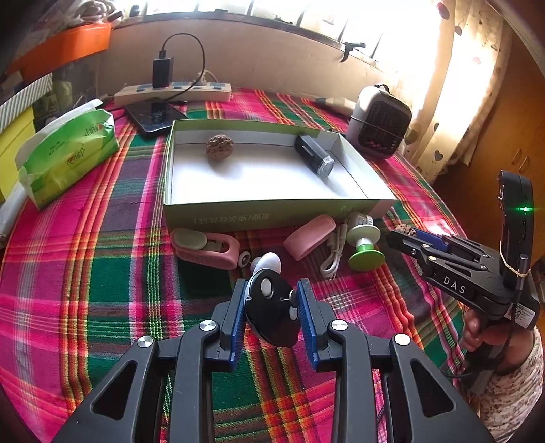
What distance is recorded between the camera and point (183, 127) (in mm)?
214

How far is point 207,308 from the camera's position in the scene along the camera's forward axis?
130mm

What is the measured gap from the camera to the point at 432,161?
0.720 metres

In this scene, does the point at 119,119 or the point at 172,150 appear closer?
the point at 172,150

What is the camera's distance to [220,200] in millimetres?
141

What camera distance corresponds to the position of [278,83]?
0.499m

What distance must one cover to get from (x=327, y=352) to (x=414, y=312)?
6.44 inches

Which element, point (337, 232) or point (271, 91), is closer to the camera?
point (337, 232)

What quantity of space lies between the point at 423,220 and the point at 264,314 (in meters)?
0.318

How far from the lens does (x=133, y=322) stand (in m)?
0.108

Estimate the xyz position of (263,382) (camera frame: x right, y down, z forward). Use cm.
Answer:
(-0.6, 9.5, 10.8)

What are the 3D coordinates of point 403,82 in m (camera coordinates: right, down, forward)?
(0.395, -0.450, 0.420)

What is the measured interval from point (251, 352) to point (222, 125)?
242mm

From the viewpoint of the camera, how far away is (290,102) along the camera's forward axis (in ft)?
1.526

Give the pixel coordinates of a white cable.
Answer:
(334, 254)

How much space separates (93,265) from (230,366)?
0.455 ft

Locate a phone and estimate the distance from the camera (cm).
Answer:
(155, 113), 25.9 cm

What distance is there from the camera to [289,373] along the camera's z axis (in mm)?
115

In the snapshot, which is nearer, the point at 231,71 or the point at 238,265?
the point at 238,265
